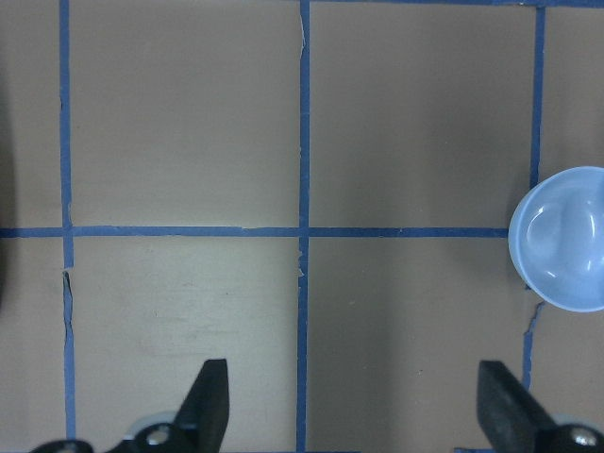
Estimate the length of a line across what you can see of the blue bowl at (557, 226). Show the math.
Actual size ≈ 12.3 cm
Edge pixels: (556, 175), (556, 305)
Apparent size = 305 - 175 = 130 px
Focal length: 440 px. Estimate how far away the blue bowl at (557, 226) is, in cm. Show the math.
Distance from the camera = focal length × actual size / apparent size = 440 × 12.3 / 130 = 41.6 cm
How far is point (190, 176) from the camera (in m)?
0.450
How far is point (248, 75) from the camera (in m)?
0.445
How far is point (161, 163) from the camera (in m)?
0.449
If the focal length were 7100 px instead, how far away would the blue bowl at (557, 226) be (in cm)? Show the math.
Distance from the camera = focal length × actual size / apparent size = 7100 × 12.3 / 130 = 671.8 cm
